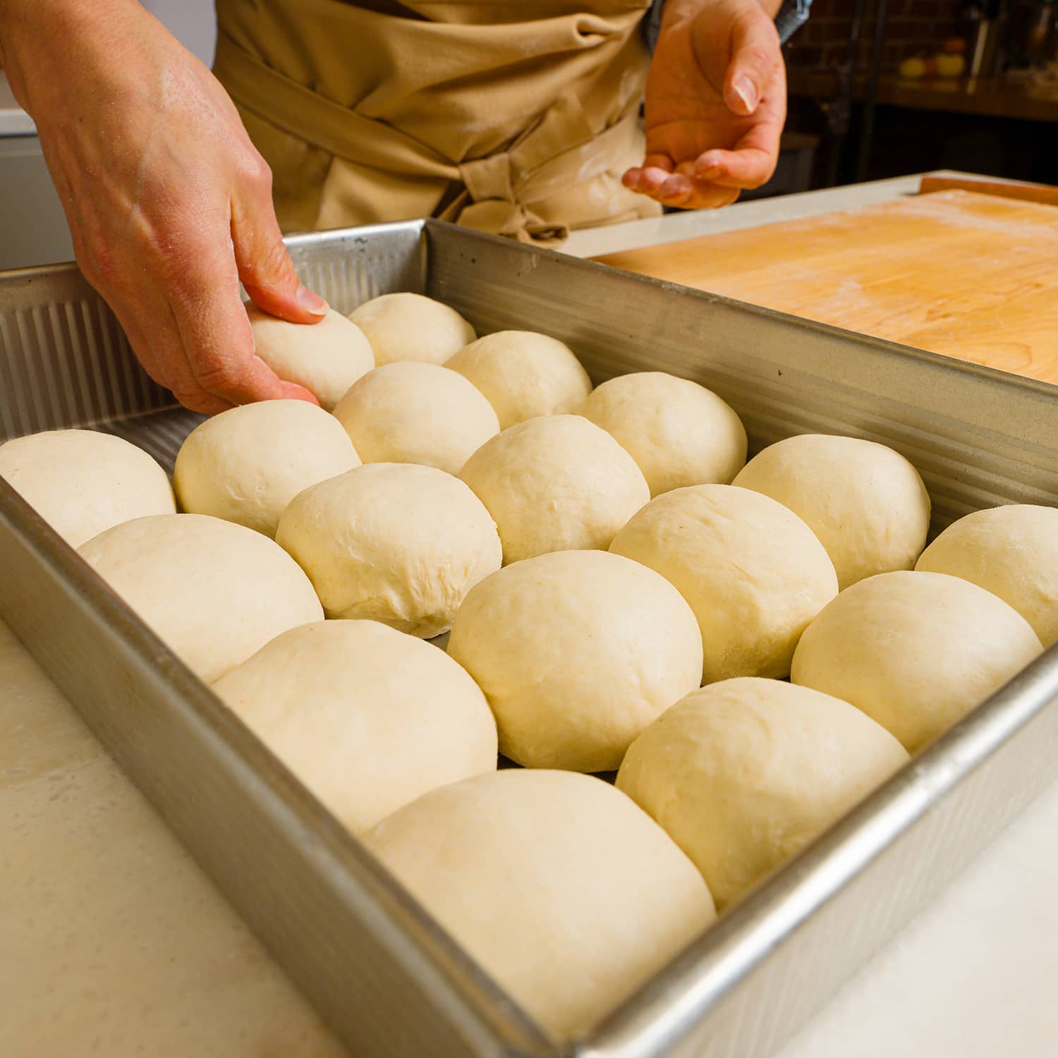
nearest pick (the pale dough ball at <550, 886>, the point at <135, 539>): pale dough ball at <550, 886>
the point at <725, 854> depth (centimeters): 33.1
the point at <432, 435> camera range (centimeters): 45.2
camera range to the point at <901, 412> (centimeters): 43.3
